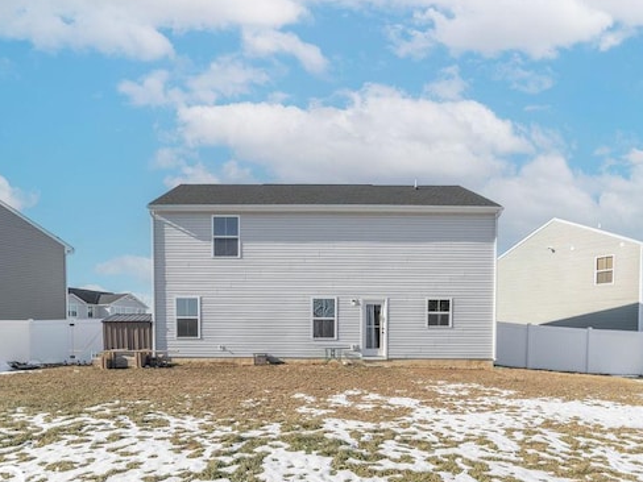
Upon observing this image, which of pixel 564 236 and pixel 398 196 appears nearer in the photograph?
pixel 398 196

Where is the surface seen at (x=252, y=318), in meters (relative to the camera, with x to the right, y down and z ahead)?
(-2.41, 2.71, 16.59)

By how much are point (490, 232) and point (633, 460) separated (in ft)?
36.0

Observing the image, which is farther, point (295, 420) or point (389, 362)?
point (389, 362)

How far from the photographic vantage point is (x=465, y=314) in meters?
16.5

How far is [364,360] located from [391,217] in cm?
510

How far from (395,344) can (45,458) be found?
1201 cm

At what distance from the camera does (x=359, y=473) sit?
5.59 m

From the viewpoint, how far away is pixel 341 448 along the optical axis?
6.48m

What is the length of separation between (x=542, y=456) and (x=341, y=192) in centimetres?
1289

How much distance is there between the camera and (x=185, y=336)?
54.4ft

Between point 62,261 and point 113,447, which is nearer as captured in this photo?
point 113,447

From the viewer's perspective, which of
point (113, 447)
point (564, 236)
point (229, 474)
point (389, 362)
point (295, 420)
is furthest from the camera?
point (564, 236)

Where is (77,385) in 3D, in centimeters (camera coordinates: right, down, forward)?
(-617, 366, 1208)

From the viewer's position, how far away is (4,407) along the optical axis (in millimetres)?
9194

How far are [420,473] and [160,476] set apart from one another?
310 cm

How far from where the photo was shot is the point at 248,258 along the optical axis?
16773 millimetres

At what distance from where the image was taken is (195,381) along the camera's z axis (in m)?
12.9

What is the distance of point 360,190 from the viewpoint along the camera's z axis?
18583 mm

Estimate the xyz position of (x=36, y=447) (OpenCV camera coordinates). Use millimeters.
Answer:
(-3976, 2883, 6654)

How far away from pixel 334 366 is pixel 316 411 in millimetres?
7112

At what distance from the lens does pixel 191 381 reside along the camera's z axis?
12.9m

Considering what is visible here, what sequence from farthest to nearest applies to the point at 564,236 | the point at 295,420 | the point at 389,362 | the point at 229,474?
the point at 564,236 > the point at 389,362 > the point at 295,420 > the point at 229,474
